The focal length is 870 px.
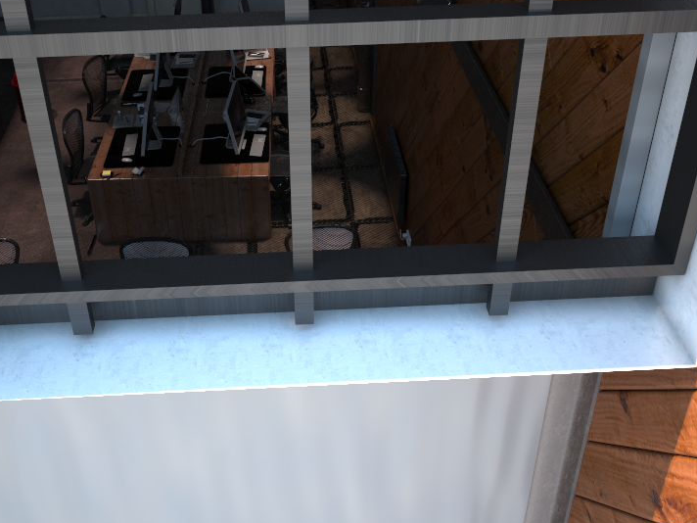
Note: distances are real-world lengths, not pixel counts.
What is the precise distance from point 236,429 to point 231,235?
5.25 m

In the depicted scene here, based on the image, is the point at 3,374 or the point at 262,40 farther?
the point at 3,374

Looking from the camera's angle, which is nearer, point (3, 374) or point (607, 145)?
point (3, 374)

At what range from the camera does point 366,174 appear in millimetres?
9708

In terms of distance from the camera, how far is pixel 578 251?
274 cm

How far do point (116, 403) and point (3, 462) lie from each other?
59 cm

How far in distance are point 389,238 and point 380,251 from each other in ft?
19.7

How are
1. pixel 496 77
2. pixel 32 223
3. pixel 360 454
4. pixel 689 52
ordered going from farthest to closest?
1. pixel 32 223
2. pixel 496 77
3. pixel 360 454
4. pixel 689 52

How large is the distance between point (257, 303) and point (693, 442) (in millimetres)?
1423

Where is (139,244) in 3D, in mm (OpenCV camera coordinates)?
(-1666, -135, 6842)

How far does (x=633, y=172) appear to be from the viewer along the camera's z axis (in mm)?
2962

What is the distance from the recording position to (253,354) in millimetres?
2703

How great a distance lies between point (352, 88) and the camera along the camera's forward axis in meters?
11.5

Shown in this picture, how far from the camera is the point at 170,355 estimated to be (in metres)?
2.69

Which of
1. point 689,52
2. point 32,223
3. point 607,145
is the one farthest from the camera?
point 32,223

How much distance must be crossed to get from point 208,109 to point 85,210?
1711 mm

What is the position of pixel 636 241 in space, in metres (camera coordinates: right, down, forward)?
(0.91, -0.06, 2.79)

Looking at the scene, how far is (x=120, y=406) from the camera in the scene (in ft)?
11.1

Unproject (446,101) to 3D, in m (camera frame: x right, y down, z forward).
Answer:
(0.71, -1.15, 6.25)

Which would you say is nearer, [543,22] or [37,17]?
[543,22]

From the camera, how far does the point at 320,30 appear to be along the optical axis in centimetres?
217

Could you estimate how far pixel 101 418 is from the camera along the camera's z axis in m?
3.42

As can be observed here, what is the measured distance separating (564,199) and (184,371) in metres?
1.97
